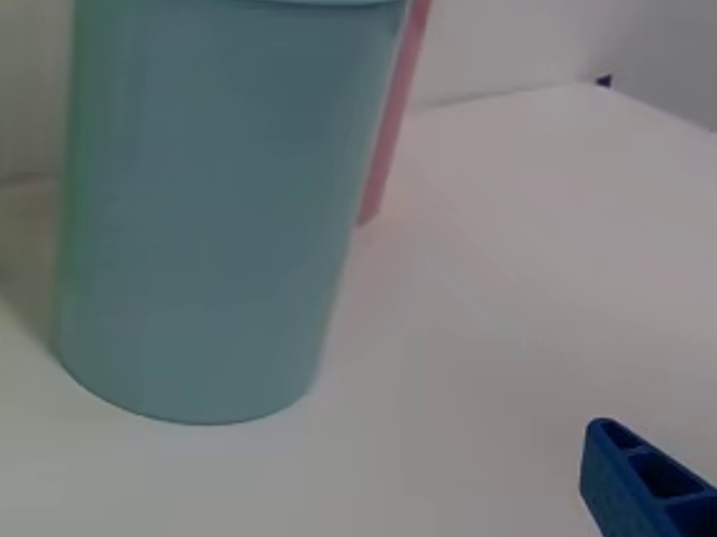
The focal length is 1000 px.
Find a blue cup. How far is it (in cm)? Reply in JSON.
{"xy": [221, 130], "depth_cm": 42.4}
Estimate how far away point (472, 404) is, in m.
0.532
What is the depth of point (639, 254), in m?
0.728
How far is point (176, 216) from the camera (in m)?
0.446
